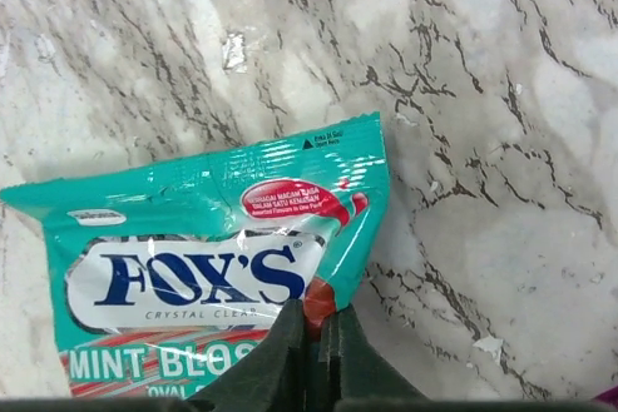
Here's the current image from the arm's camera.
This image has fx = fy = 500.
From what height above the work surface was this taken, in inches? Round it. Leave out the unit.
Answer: 6
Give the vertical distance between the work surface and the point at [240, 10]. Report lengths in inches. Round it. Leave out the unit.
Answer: 0
